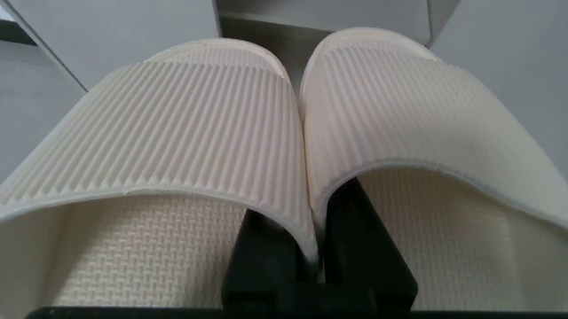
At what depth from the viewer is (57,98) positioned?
29.69 inches

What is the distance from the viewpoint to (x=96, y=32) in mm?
355

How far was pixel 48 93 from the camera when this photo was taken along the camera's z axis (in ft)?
2.50

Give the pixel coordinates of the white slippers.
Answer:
(222, 133)

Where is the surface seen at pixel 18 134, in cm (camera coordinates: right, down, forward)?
(-64.5, -6.2, 70.6)

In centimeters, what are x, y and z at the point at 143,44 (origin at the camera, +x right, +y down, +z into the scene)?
(-17.3, -14.3, 36.0)

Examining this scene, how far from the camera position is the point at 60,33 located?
0.37 meters

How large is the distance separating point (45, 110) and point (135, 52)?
55.2 cm

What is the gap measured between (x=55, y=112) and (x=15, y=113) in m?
0.10

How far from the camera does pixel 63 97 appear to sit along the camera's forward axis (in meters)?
0.76

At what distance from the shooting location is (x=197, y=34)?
33.0 cm

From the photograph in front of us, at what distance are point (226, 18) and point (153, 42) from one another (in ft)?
0.33

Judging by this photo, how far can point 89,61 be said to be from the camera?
1.332 feet

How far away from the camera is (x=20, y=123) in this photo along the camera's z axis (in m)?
0.72
